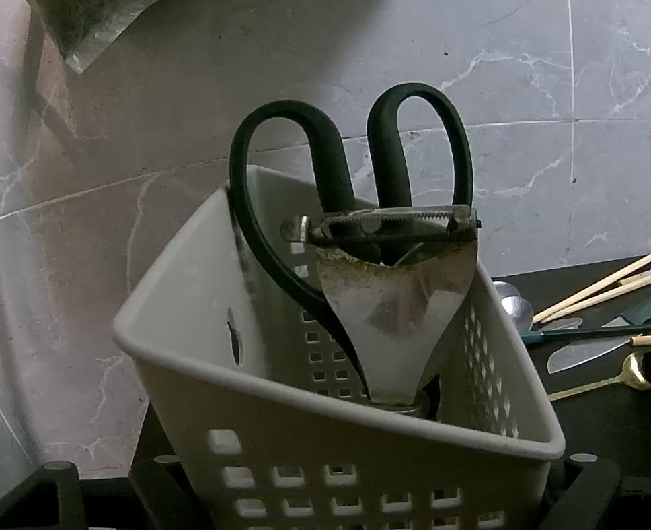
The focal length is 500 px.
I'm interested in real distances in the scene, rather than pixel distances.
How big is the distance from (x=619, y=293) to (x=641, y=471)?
0.641ft

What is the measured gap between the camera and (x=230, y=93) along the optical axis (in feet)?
1.186

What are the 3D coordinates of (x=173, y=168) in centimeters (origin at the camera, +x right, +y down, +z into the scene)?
(-11.9, -7.6, 37.9)

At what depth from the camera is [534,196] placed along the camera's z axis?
40.9 centimetres

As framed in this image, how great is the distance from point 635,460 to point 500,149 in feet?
0.862

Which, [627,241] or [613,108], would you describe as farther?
[627,241]

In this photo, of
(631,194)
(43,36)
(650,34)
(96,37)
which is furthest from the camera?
(631,194)

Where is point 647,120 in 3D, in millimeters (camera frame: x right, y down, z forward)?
(294, -144, 392)

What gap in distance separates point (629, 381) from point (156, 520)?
0.306 meters

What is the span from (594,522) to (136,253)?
394 mm

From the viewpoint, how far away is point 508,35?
35.8 centimetres

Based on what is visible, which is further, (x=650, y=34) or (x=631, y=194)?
(x=631, y=194)

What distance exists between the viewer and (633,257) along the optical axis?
441mm

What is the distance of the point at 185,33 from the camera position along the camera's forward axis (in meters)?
0.340

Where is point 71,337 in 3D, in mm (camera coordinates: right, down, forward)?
(-236, 61, 424)

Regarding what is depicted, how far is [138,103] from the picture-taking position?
357 millimetres

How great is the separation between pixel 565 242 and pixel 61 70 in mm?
453

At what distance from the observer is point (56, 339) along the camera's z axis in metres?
0.423

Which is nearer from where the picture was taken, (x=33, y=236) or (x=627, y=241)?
(x=33, y=236)

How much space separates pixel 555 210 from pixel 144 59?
36.2 centimetres

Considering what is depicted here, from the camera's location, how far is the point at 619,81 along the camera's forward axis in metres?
0.377

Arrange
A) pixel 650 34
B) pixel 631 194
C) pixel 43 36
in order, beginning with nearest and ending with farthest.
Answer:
pixel 43 36
pixel 650 34
pixel 631 194

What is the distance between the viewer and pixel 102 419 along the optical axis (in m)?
0.459
